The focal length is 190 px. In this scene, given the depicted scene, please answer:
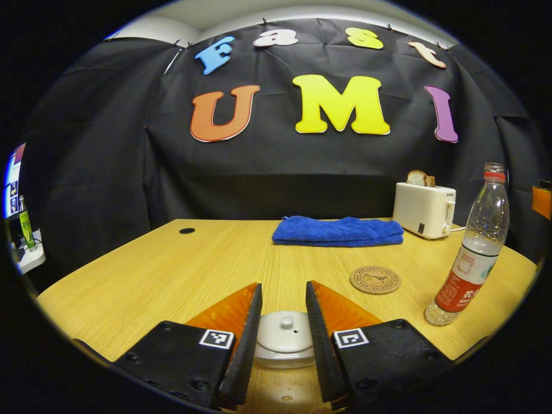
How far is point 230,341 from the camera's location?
0.201 feet

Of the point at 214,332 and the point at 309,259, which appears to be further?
the point at 309,259

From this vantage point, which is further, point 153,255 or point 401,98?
point 401,98

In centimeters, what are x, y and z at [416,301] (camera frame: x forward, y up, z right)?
(17.0, -15.2, 19.7)

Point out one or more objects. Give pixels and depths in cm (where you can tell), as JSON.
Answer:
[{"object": "small white ceramic teapot", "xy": [284, 346], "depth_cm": 7.3}, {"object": "round brown coaster", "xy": [375, 280], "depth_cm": 24.4}, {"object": "red label", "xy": [459, 292]}, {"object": "little round knob", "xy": [283, 322], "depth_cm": 9.2}]

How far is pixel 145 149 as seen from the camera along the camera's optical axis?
2.117ft

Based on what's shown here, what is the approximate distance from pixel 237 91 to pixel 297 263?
0.737m

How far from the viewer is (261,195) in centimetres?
62.9

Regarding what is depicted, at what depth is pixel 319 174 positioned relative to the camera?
57.8 centimetres

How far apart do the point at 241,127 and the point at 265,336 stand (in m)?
0.679

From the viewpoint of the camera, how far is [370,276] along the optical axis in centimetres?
25.9

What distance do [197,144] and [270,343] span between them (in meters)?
0.741

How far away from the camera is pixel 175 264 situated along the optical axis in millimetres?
317

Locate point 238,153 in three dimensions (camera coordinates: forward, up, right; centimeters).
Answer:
(61.7, 21.6, -13.3)

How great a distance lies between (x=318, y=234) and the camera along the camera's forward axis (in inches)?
16.27

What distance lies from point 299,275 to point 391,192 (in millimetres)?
490

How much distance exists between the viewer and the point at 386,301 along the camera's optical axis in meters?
0.189

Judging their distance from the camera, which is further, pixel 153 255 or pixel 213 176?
pixel 213 176
